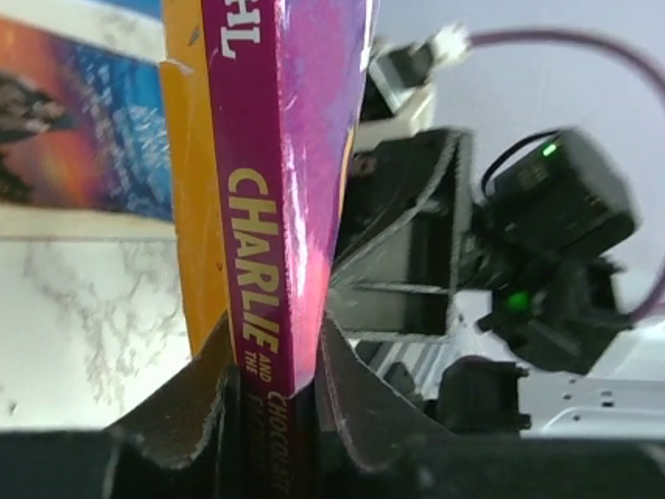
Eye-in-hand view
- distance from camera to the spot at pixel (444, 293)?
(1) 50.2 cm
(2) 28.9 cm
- 2
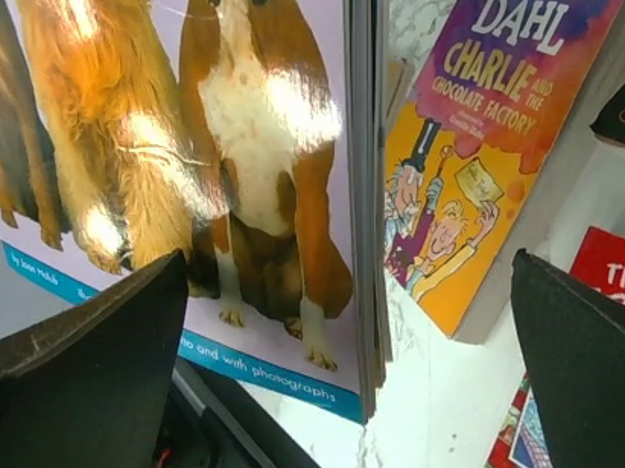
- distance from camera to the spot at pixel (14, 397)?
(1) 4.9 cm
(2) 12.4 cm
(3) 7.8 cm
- 3
